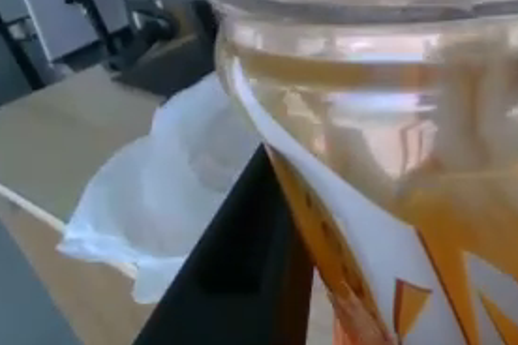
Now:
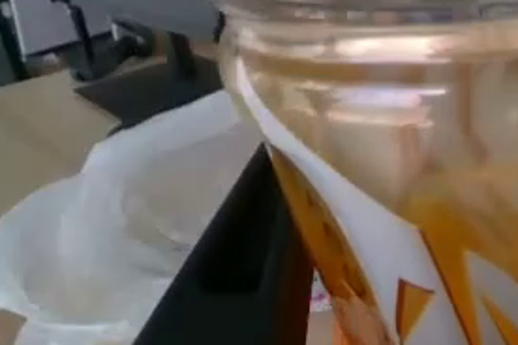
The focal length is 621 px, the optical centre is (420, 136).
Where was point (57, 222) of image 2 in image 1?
[140, 179]
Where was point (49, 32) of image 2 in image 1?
[68, 38]
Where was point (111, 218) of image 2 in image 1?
[187, 172]
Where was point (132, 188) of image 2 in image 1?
[199, 143]
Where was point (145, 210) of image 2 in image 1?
[215, 164]
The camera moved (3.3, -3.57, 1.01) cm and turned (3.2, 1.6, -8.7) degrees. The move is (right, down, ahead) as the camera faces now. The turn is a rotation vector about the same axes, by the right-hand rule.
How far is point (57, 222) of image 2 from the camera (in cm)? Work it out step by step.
Match in image 1: (140, 179)
Lens distortion: small
With the camera's turn undone = (140, 179) rotated by (-3.2, -1.6, 8.7) degrees = (112, 170)
Parallax in x = 112 − 57 = 55 px
Pixels from centre = 112 − 420 = -308 px
Depth = (focal length × move right − pixels from centre × move ahead) ÷ parallax = (621 × 3.3 − (-308) × 1.01) ÷ 55 = (2049.3 − (-311.08)) ÷ 55 = 2360.38 ÷ 55 = 42.9 cm
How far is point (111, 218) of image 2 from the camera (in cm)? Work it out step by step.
Match in image 1: (187, 172)
Lens distortion: small
With the camera's turn undone = (187, 172) rotated by (-3.2, -1.6, 8.7) degrees = (161, 170)
Parallax in x = 161 − 111 = 50 px
Pixels from centre = 161 − 420 = -259 px
Depth = (focal length × move right − pixels from centre × move ahead) ÷ parallax = (621 × 3.3 − (-259) × 1.01) ÷ 50 = (2049.3 − (-261.59)) ÷ 50 = 2310.89 ÷ 50 = 46.2 cm
